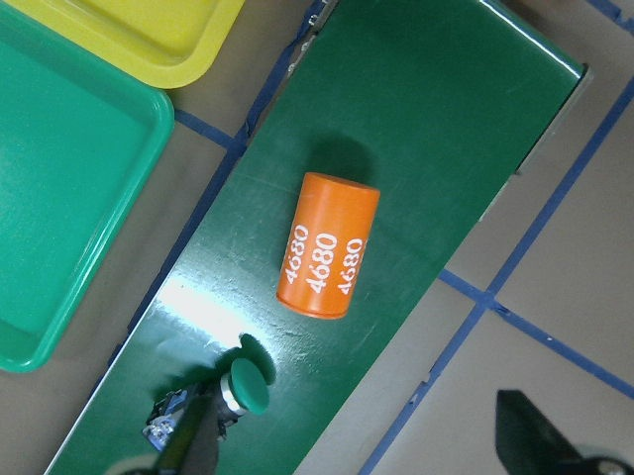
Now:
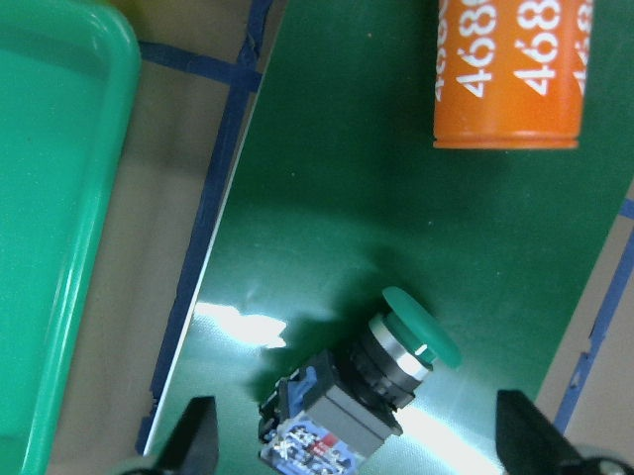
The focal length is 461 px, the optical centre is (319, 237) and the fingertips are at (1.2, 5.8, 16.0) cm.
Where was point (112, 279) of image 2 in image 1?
[122, 250]
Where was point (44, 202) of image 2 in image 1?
[92, 189]
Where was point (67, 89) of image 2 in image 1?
[127, 128]
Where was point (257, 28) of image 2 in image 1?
[252, 121]
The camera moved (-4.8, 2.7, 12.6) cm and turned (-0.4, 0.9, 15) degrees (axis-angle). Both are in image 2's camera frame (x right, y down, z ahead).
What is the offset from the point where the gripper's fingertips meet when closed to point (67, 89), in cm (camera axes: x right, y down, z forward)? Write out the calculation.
In image 1: (127, 128)
Lens distortion: small
Corrected for the turn = (127, 128) rotated by (0.4, -0.9, -15) degrees = (96, 179)
Disparity in y = 179 - 89 = 90 px
Pixels from centre = 179 - 237 = -58 px
Depth = (focal length × move down - pixels from centre × move ahead) / disparity = (461 × 2.7 - (-58) × 12.6) / 90 = (1244.7 - (-730.8)) / 90 = 1975.5 / 90 = 21.9 cm
Right of the camera = (x - centre x) × depth / focal length = (67 - 319) × 21.9 / 461 = -12.0 cm
Down from the camera = (y - centre y) × depth / focal length = (89 - 237) × 21.9 / 461 = -7.0 cm
Offset = (right, down, depth) - fingertips = (-12.0, -7.0, 21.9) - (1.2, 5.8, 16.0) = (-13.2, -12.8, 5.9) cm
Would the fingertips close on that exact spot? no
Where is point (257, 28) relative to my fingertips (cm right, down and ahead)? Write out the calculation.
In image 1: (252, 121)
Lens distortion: small
Corrected for the turn = (252, 121) rotated by (0.4, -0.9, -15) degrees = (216, 140)
Disparity in y = 140 - 28 = 112 px
Pixels from centre = 140 - 237 = -97 px
Depth = (focal length × move down - pixels from centre × move ahead) / disparity = (461 × 2.7 - (-97) × 12.6) / 112 = (1244.7 - (-1222.2)) / 112 = 2466.9 / 112 = 22.0 cm
Right of the camera = (x - centre x) × depth / focal length = (257 - 319) × 22.0 / 461 = -3.0 cm
Down from the camera = (y - centre y) × depth / focal length = (28 - 237) × 22.0 / 461 = -10.0 cm
Offset = (right, down, depth) - fingertips = (-3.0, -10.0, 22.0) - (1.2, 5.8, 16.0) = (-4.2, -15.8, 6.0) cm
Would the fingertips close on that exact spot? no
